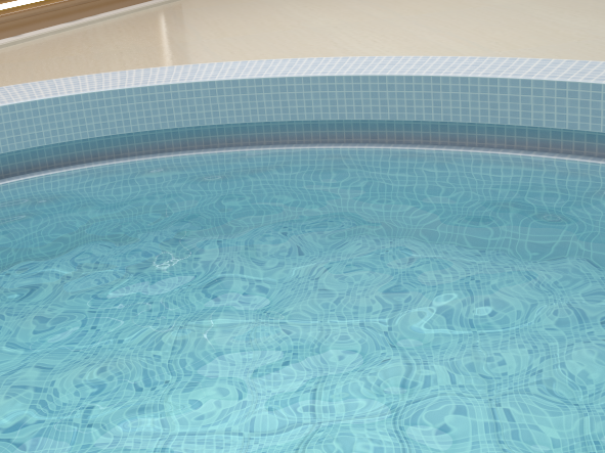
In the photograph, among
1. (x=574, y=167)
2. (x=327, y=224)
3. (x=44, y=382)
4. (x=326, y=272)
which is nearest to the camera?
(x=44, y=382)

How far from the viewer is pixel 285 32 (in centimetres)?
532

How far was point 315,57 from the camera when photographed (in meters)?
4.22

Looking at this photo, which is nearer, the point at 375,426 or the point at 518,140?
the point at 375,426

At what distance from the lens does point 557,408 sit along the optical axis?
2081mm

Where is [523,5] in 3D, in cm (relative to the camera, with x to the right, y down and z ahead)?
(140, -140, 559)

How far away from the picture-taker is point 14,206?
3673mm

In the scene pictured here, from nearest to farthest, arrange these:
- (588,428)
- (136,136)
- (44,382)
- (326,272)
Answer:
(588,428), (44,382), (326,272), (136,136)

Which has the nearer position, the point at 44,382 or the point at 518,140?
the point at 44,382

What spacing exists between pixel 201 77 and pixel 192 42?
1281mm

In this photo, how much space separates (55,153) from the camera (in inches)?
161

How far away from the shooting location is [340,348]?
2428 mm

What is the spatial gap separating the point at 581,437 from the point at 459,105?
6.63 feet

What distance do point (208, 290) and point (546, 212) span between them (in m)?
1.21

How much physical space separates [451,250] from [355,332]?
589 mm

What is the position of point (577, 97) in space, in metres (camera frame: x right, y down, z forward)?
(1.09, -0.51, 3.50)

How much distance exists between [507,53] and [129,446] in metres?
2.96

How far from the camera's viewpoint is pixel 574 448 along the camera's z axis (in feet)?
6.38

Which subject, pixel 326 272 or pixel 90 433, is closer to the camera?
pixel 90 433

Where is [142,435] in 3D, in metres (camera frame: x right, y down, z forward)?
(-0.36, 0.48, 2.16)

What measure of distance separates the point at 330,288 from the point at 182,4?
4.38 m

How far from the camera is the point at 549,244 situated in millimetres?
2895

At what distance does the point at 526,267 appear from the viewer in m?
2.76
